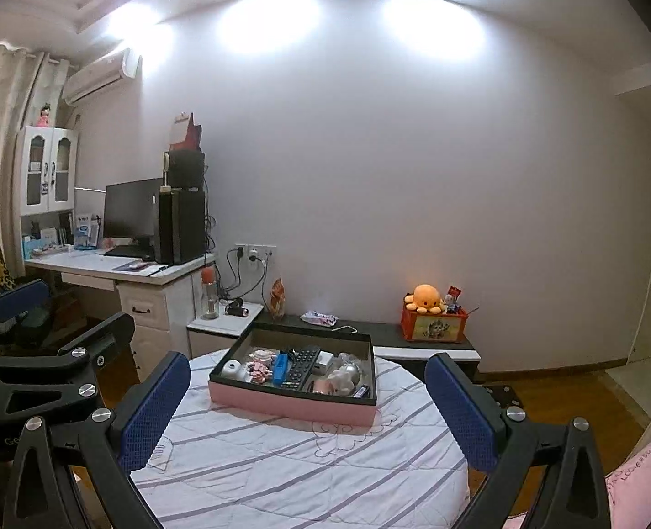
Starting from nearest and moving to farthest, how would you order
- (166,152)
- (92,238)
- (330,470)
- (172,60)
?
1. (330,470)
2. (166,152)
3. (172,60)
4. (92,238)

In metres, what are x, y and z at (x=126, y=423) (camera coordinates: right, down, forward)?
(-0.058, 0.046, 0.057)

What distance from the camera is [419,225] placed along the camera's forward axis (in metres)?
1.450

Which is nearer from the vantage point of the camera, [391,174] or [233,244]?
[391,174]

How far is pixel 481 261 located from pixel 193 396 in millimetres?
1558

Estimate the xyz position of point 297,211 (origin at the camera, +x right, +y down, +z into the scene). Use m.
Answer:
(-0.147, -0.283, 1.490)

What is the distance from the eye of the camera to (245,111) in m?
1.392

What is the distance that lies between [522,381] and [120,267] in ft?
8.573

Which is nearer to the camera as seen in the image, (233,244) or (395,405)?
(395,405)

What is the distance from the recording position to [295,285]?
157.4 cm

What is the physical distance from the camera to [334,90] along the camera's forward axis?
4.369 ft

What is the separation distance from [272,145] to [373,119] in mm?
564

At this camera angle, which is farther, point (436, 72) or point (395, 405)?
point (436, 72)

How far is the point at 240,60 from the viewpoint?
51.98 inches

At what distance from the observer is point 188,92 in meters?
1.383

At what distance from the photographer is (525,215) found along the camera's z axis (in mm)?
1370

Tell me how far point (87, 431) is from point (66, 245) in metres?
2.523

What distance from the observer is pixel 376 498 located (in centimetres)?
25.6

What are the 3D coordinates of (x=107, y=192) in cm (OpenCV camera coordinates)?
(-141.5, -49.6, 139.4)

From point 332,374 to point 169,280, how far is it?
94.6 centimetres

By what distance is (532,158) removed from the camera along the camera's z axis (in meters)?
1.292

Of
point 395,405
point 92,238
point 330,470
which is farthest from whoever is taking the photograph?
point 92,238

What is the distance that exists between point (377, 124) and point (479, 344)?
4.731 ft
